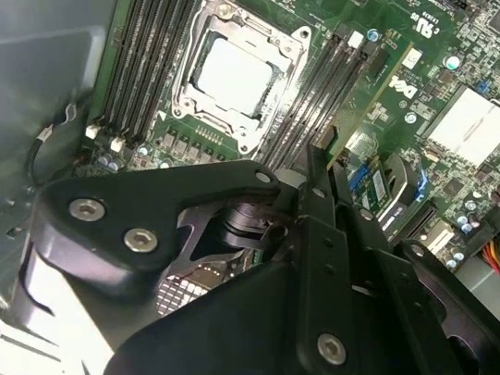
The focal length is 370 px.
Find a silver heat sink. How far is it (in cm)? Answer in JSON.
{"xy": [471, 125], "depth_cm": 24.5}
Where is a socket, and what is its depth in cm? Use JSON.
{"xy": [236, 72], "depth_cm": 24.7}
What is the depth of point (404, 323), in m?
0.077
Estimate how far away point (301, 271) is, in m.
0.079
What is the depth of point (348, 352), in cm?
6.4
